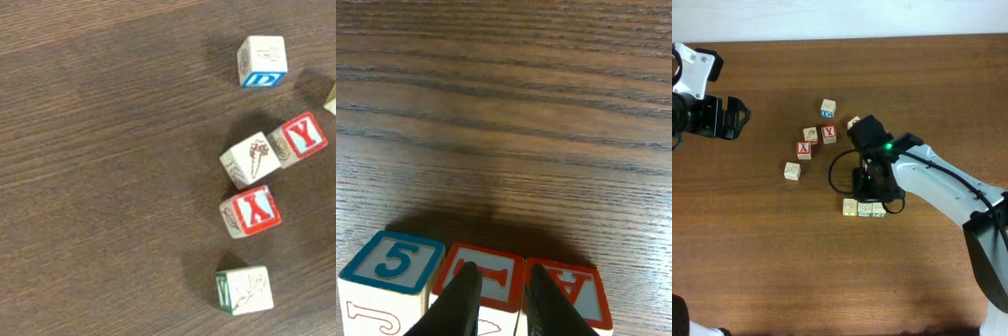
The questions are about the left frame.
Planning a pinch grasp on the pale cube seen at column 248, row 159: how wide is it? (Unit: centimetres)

4 cm

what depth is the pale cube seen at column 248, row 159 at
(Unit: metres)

0.34 m

